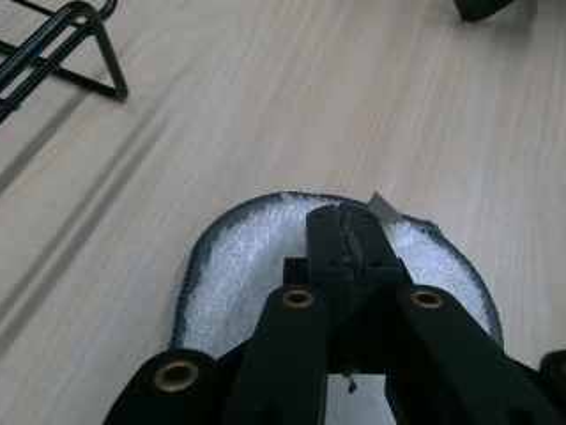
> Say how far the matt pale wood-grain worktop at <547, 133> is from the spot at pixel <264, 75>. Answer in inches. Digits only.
5.0
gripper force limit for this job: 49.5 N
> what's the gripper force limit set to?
49.5 N
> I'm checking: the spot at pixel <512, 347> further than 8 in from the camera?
no
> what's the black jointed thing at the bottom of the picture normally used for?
it's a gripper, used for grabbing and holding things.
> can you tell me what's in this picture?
a black robot gripper is over a fuzzy white pad with a dark edge on a pale wood-grain surface, with part of a black wire frame at the top left and a bit of something black at the top right.
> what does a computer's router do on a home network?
passes data between your devices and the internet
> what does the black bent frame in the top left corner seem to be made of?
it looks like it's made of black metal wire or thin rod.
